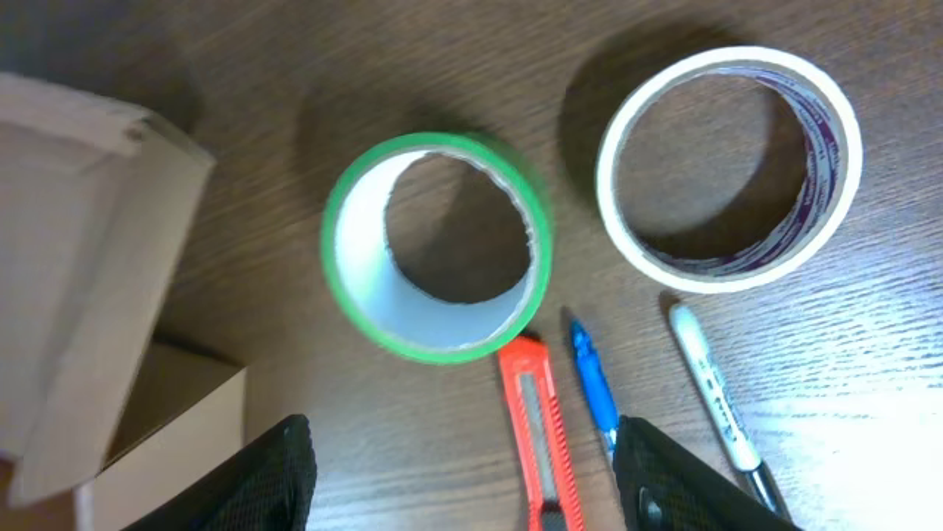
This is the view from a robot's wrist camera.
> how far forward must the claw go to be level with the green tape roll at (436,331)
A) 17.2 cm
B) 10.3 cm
B
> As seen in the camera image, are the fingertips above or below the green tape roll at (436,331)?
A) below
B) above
A
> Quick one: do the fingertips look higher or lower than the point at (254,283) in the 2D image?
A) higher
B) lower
B
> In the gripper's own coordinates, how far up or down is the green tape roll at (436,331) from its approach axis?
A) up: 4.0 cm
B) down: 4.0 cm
B
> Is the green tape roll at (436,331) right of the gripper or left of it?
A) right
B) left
B
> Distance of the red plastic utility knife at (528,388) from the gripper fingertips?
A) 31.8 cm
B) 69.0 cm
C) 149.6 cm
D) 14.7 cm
D
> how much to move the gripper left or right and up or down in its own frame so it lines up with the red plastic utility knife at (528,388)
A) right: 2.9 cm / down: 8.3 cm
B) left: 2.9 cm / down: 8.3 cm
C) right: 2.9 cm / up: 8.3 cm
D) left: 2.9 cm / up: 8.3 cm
A
